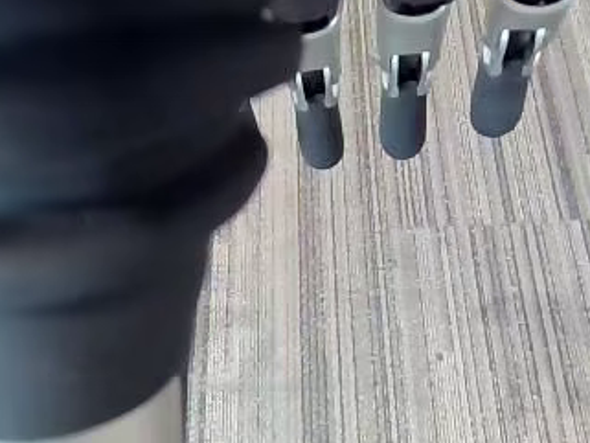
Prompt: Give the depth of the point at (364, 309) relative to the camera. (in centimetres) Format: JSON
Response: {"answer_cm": 59.3}

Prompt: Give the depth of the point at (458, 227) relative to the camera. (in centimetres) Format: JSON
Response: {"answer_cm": 62.6}

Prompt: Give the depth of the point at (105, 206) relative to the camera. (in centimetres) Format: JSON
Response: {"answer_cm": 6.7}

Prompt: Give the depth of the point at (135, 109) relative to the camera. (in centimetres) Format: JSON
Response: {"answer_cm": 6.3}

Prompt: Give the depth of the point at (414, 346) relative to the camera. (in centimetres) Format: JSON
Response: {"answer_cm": 57.4}

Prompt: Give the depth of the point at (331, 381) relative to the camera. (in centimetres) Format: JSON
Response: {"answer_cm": 56.4}

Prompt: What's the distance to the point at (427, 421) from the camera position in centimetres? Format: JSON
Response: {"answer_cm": 54.3}

